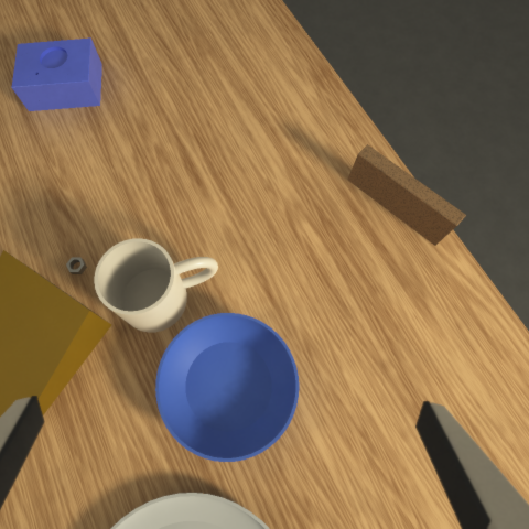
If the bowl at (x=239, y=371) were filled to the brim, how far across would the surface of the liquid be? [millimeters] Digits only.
117
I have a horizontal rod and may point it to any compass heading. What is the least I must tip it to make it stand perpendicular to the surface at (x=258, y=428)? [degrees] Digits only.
46
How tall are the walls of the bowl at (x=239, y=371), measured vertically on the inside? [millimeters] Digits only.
28
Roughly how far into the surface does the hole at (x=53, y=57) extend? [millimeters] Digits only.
5
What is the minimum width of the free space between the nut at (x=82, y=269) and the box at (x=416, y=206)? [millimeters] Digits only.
293
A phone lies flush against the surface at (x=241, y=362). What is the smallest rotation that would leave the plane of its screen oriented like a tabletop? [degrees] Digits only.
0
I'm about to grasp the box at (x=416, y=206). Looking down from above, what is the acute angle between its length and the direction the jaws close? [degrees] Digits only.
43
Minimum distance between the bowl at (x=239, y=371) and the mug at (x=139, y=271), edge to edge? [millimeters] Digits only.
18
